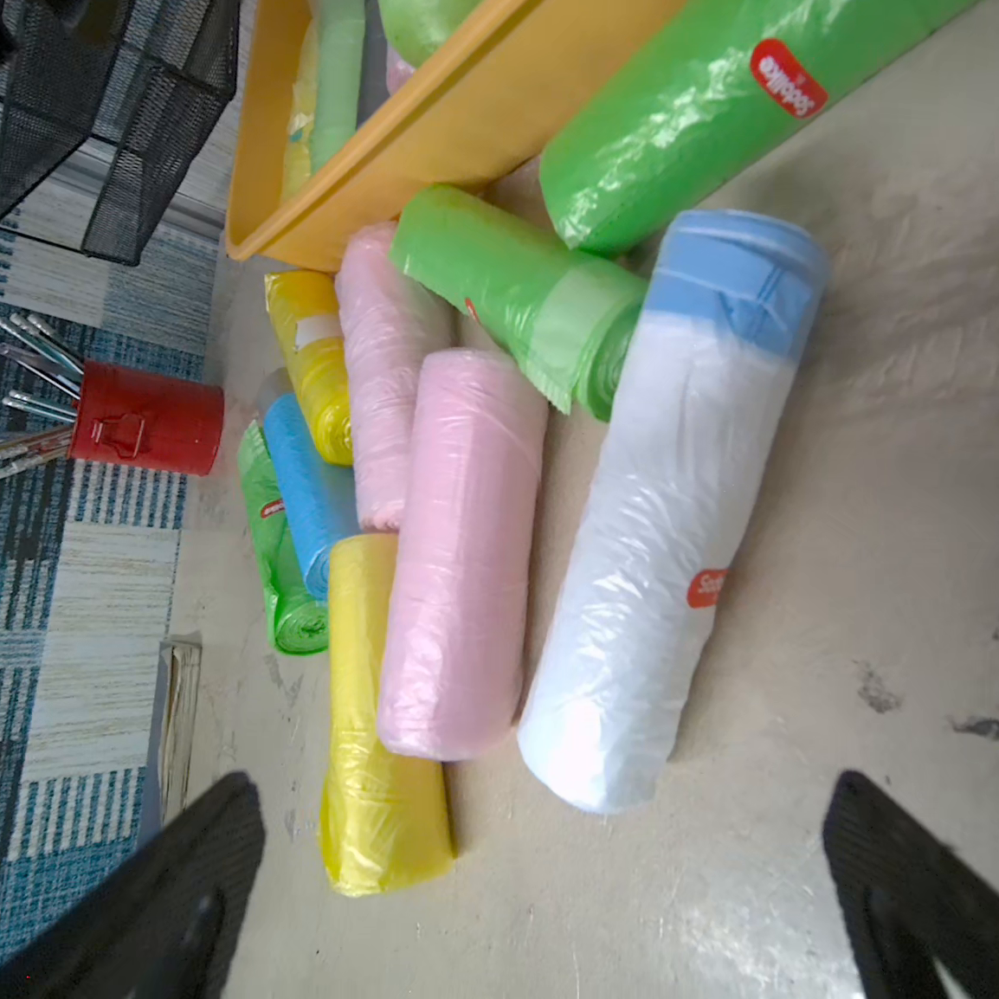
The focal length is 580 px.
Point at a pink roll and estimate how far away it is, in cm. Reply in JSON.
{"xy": [450, 686], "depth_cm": 20.4}
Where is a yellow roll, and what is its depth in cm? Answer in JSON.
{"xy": [387, 845], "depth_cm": 22.7}
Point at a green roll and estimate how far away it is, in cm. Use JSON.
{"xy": [785, 30], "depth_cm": 14.6}
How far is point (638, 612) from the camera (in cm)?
15.1
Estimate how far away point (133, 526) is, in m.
0.696
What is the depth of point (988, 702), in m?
0.127
